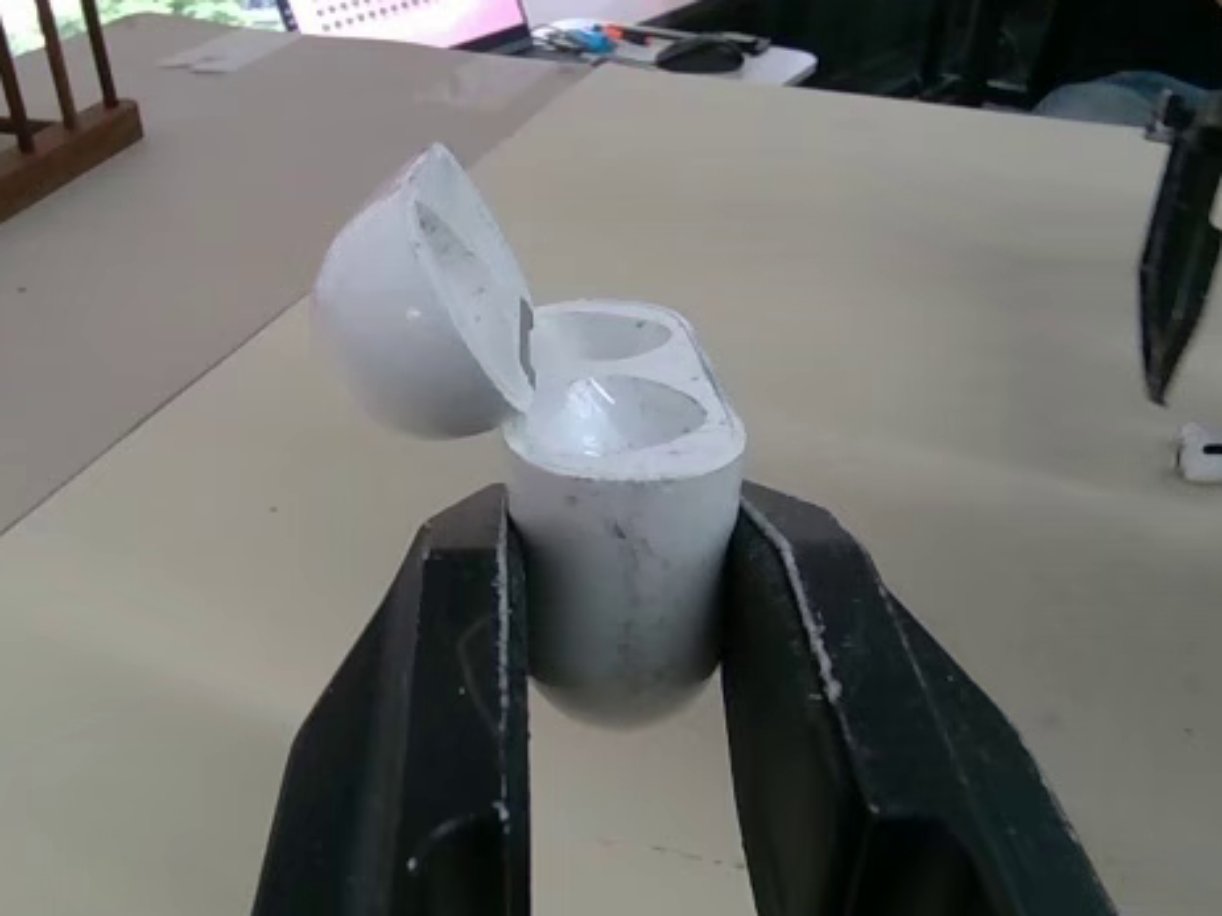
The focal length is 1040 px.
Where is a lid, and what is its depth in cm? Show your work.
Pixel: (423, 307)
Opposite edges: (364, 205), (498, 426)
Size in pixels = sqrt((498 - 364)^2 + (426 - 205)^2) = 258 px
Actual size: about 2.1 cm
Distance = focal length * actual size / size in pixels = 1040 * 2.1 / 258 = 8.5 cm
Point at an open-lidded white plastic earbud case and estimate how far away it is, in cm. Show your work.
Pixel: (605, 402)
Opposite edges: (404, 170), (714, 664)
Size in pixels = sqrt((714 - 404)^2 + (664 - 170)^2) = 583 px
Actual size: about 4.9 cm
Distance = focal length * actual size / size in pixels = 1040 * 4.9 / 583 = 8.7 cm
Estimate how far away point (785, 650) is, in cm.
7.2
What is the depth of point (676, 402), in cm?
9.1
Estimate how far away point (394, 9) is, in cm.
107.5
